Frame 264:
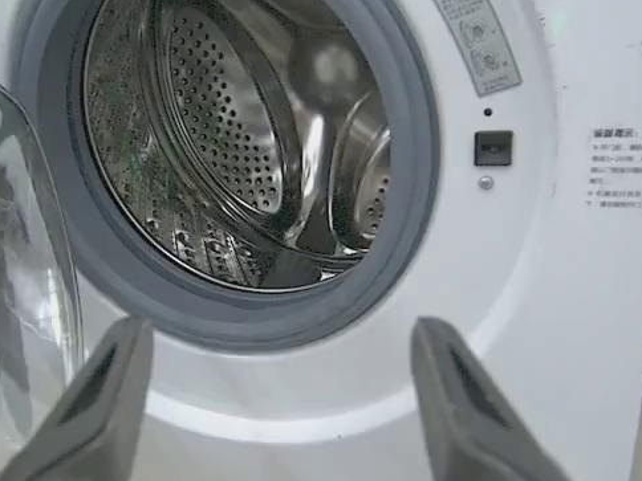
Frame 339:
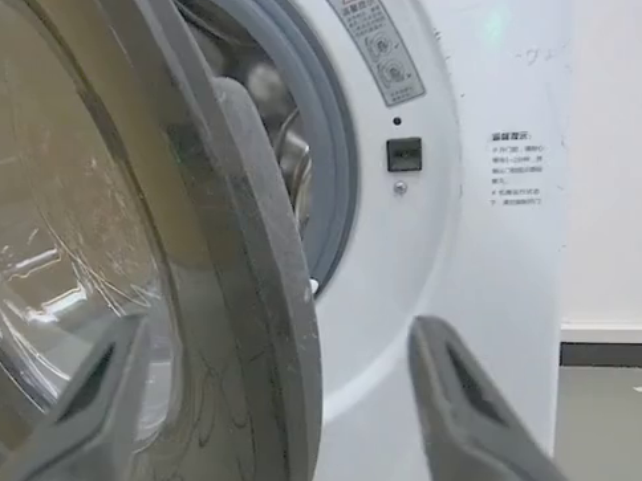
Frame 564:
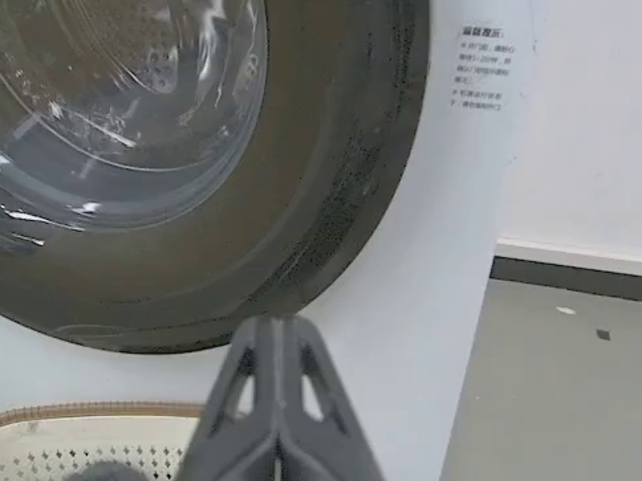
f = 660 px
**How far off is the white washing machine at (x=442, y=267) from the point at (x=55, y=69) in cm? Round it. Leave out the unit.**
33

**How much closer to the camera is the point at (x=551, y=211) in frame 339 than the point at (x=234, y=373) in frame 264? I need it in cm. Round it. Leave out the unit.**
13

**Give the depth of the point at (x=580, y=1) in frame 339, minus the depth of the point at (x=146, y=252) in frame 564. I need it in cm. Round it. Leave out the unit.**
36

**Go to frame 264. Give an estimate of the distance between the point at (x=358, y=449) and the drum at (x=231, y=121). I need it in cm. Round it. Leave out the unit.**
51

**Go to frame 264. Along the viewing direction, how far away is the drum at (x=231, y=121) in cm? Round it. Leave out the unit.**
88

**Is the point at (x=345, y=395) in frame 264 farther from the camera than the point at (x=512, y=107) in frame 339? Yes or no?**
yes

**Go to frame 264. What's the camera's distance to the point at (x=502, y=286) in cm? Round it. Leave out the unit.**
45

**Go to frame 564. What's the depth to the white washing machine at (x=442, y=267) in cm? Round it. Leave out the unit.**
46

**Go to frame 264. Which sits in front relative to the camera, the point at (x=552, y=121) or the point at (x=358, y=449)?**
point at (x=552, y=121)

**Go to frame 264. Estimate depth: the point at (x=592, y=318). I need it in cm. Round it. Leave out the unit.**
42

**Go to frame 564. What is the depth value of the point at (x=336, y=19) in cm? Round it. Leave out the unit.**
36

